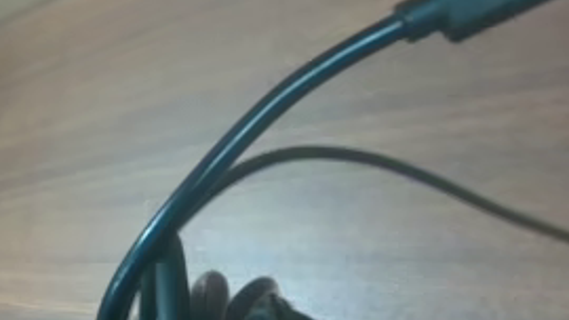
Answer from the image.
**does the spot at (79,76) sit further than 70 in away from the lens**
No

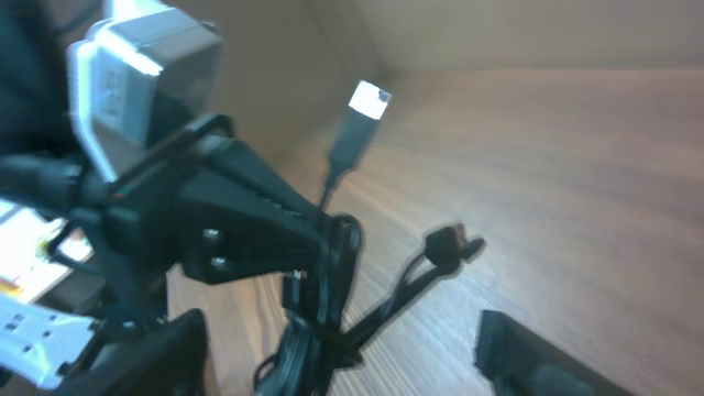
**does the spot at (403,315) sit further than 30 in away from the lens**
No

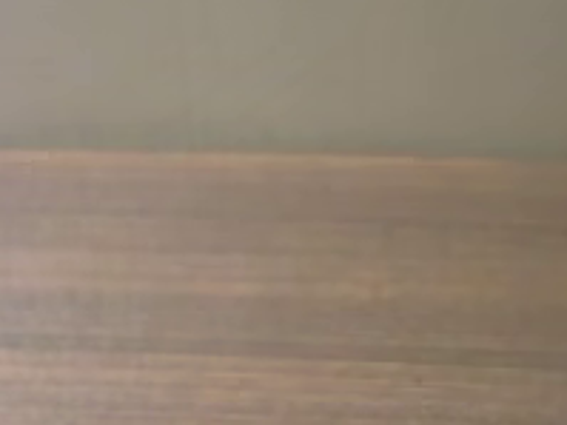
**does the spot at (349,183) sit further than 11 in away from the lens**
Yes

